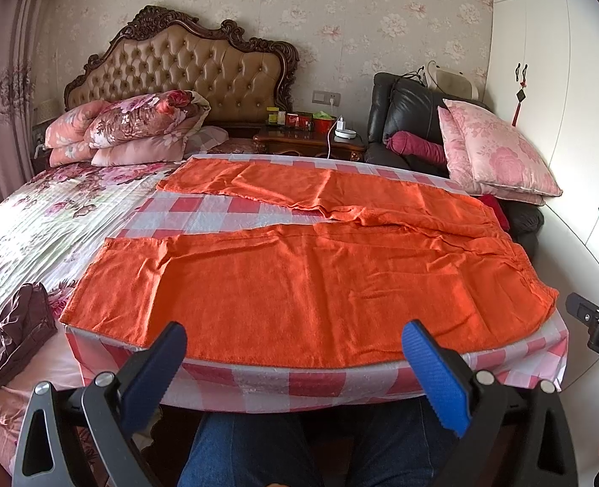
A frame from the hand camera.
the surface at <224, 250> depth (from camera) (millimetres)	350
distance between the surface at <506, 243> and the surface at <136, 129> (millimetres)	1496
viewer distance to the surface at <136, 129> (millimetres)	1034
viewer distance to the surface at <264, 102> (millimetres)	1451
